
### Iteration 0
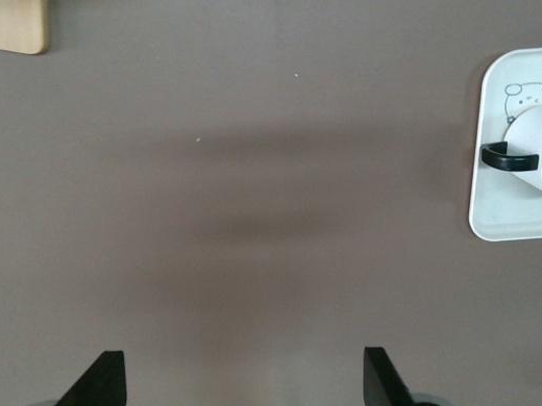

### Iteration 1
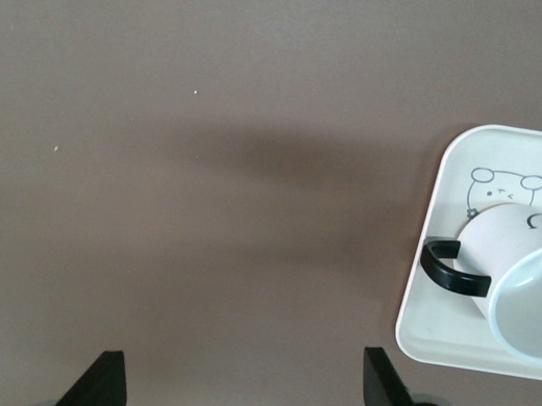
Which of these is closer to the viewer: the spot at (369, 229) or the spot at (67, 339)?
spot at (369, 229)
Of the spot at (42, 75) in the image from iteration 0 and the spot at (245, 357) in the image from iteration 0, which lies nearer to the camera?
spot at (42, 75) in the image from iteration 0
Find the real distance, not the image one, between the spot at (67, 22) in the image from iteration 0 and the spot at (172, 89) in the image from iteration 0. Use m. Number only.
0.121
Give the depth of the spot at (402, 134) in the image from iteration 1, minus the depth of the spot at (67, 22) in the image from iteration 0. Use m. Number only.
-0.094
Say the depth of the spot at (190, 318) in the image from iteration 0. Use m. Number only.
0.535
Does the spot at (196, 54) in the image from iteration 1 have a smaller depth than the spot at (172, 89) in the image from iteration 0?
yep
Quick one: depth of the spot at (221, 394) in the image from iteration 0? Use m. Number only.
0.582
